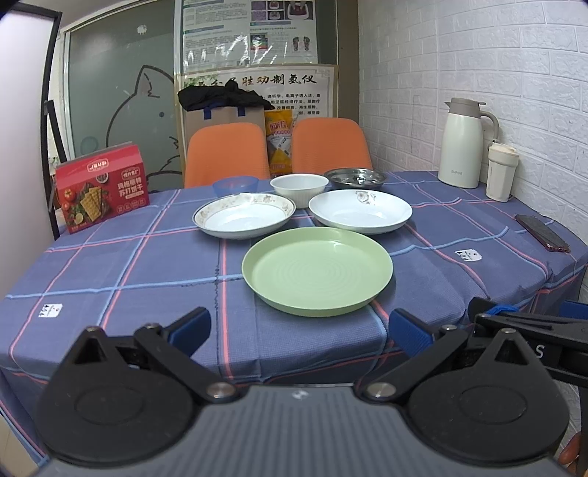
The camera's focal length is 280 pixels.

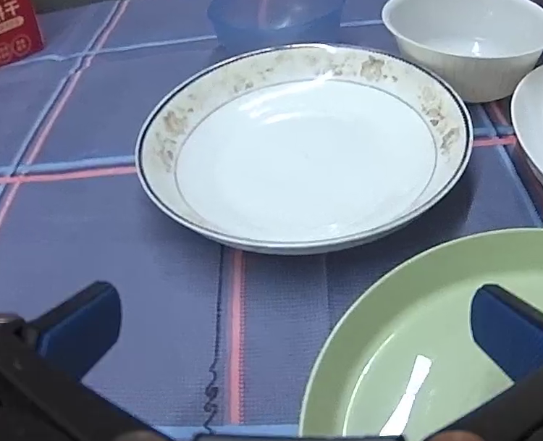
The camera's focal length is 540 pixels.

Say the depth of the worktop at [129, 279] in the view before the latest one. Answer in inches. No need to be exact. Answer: 12 inches
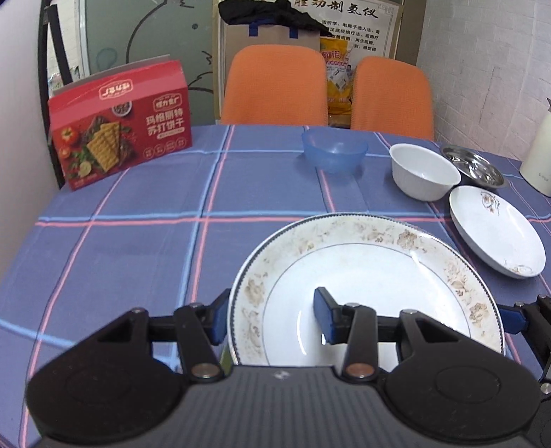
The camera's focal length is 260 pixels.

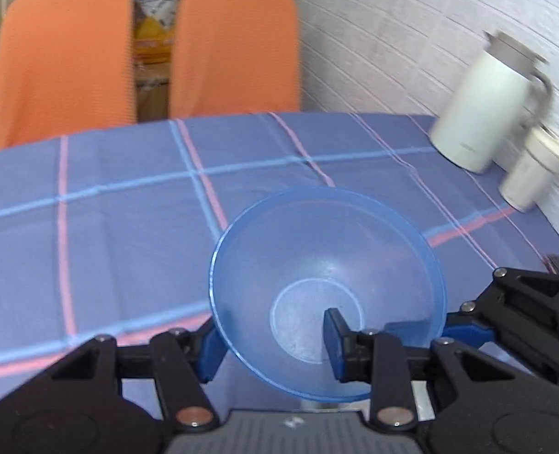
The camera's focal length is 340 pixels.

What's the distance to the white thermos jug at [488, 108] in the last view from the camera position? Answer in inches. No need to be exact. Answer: 18 inches
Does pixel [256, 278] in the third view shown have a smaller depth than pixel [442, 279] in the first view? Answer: Yes
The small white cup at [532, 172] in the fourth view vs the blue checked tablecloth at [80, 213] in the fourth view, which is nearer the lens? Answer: The blue checked tablecloth
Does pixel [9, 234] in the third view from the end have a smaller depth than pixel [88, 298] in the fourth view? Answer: No
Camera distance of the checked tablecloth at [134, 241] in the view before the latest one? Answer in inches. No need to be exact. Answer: 10 inches
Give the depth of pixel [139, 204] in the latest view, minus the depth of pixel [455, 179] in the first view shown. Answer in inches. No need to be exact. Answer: -14 inches
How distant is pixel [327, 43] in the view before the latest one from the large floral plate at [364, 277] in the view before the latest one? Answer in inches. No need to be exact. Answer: 50 inches
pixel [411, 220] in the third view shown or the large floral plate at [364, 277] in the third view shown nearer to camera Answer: The large floral plate at [364, 277] in the third view shown
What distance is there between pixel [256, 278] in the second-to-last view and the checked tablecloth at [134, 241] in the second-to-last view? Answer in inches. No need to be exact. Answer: 7 inches
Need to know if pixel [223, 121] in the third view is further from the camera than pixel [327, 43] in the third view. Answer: No
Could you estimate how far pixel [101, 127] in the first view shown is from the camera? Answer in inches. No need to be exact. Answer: 49 inches
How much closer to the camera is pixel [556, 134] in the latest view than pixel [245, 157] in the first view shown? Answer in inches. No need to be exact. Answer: 23 inches
